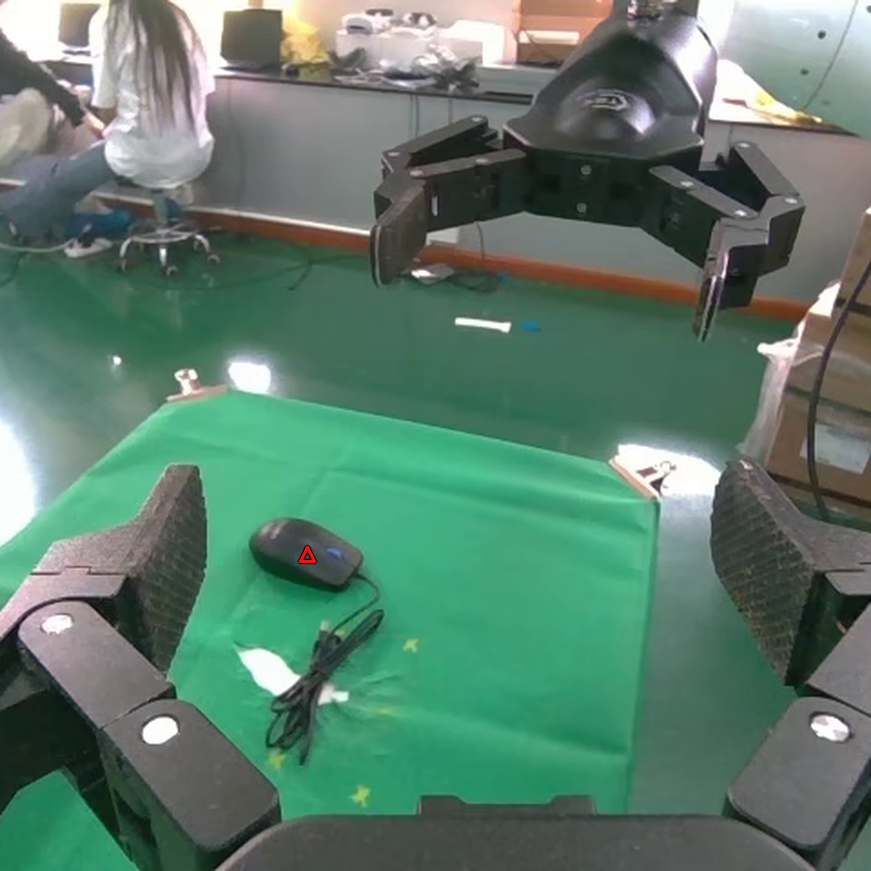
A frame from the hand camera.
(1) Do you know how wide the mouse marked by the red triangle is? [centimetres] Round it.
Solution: 5
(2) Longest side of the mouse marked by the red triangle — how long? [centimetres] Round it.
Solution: 10
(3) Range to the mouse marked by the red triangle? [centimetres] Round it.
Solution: 68
